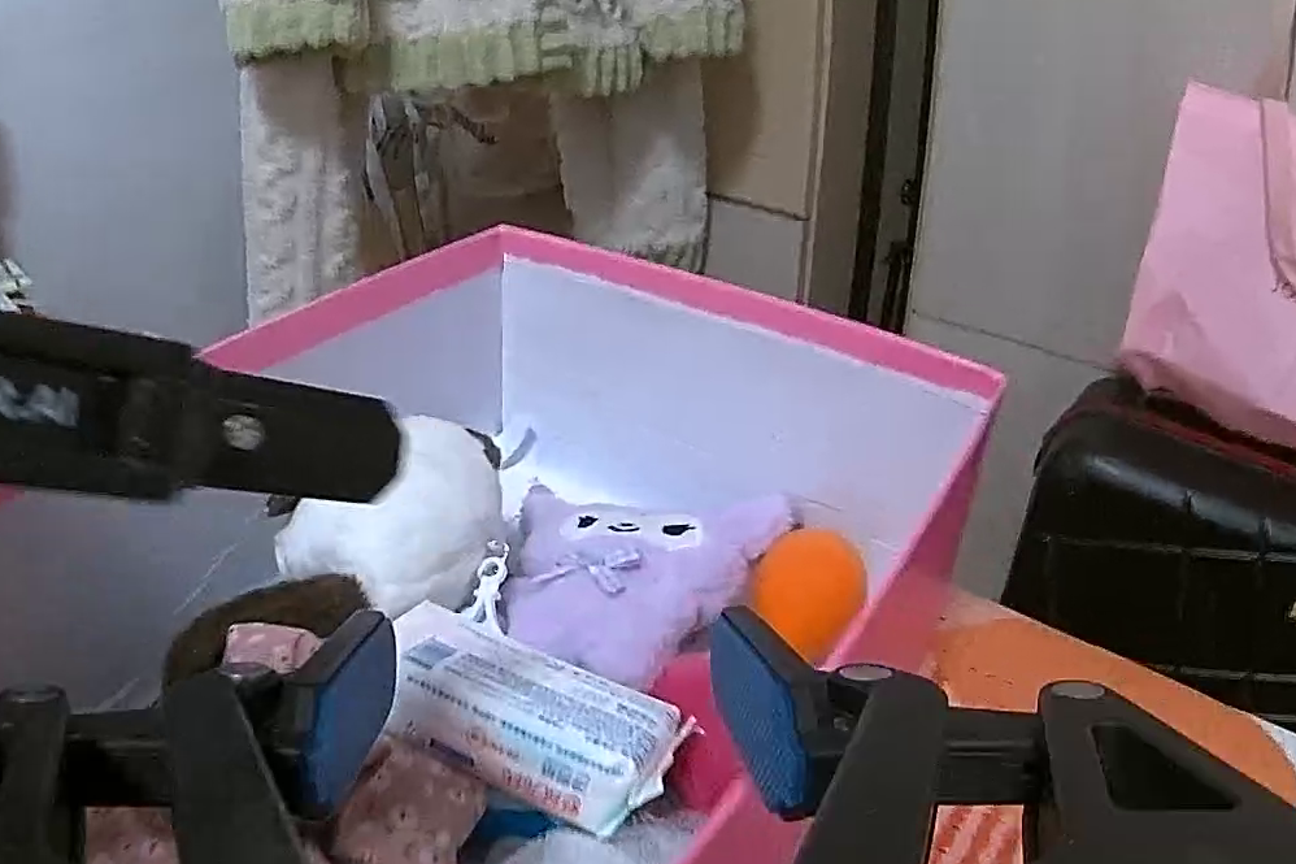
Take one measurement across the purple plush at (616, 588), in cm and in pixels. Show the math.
Physical size: about 7.6 cm
Edges: (506, 583), (740, 594)
Apparent size = sqrt((740 - 506)^2 + (594 - 583)^2) = 234 px
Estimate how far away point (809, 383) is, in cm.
31.6
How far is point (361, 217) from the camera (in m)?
0.958
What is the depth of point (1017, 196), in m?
0.843
